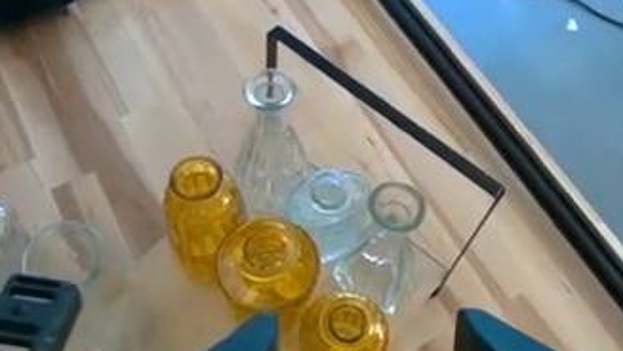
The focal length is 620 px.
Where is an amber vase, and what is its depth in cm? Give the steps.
Location: (267, 252)
Edges: (218, 258), (316, 279)
Span in pixels = sqrt((316 - 218)**2 + (279 - 258)**2) = 100 px
Physical span ~ 6.9 cm
Depth = focal length * physical span / span in pixels = 620 * 6.9 / 100 = 42.8 cm
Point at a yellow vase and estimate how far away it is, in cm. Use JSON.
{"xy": [204, 205], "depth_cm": 42.2}
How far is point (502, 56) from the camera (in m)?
1.807
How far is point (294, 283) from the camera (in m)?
0.416
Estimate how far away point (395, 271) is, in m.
0.464
